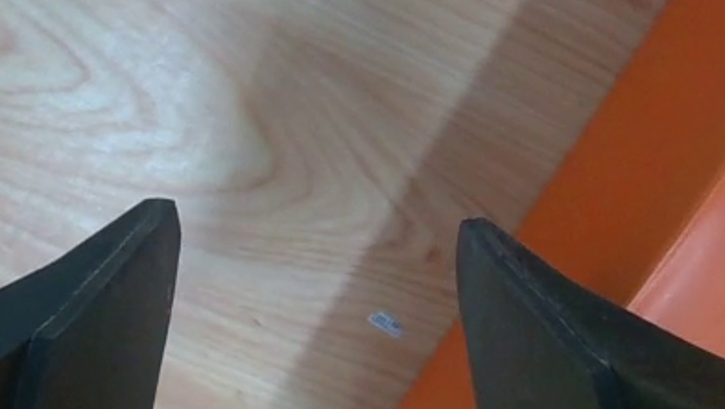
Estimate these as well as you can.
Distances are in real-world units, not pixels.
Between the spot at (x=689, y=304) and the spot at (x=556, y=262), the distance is 3.5 centimeters.
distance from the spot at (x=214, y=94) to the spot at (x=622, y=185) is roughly 9.2 centimeters
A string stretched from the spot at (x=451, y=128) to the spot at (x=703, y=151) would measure 6.4 centimeters.
